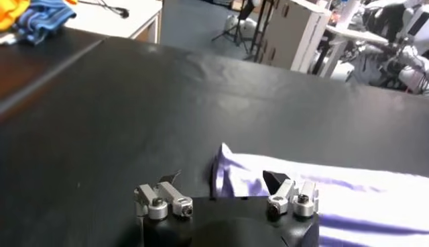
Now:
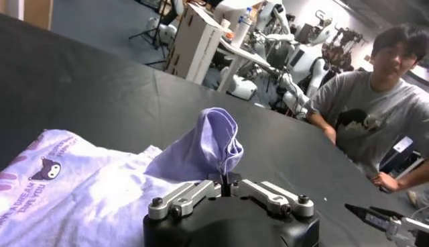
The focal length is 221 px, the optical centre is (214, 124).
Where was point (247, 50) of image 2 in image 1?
[355, 28]
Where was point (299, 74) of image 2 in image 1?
[424, 42]
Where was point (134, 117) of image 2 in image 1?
[316, 124]
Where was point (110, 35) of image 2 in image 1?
[197, 41]
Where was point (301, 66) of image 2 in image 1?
[426, 33]
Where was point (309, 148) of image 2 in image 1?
out of view
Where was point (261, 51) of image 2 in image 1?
[358, 25]
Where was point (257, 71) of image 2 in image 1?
[360, 49]
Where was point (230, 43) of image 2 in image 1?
[335, 25]
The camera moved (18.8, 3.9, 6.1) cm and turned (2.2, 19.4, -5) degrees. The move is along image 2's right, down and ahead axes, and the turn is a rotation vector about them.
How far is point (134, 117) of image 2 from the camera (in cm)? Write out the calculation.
In image 1: (316, 124)
Lens distortion: small
Without the rotation = (316, 124) rotated by (-2.2, -19.4, 5) degrees = (234, 137)
Disparity in x = 234 − 134 = 100 px
Pixels from centre = 234 − 214 = 20 px
Depth = (focal length × move right − pixels from centre × move ahead) ÷ disparity = (221 × 18.8 − 20 × 6.1) ÷ 100 = (4154.8 − 122) ÷ 100 = 4032.8 ÷ 100 = 40.3 cm
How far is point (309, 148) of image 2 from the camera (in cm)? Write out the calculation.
In image 1: out of view, so can't triangulate
Depth by eye ≈ 65.3 cm
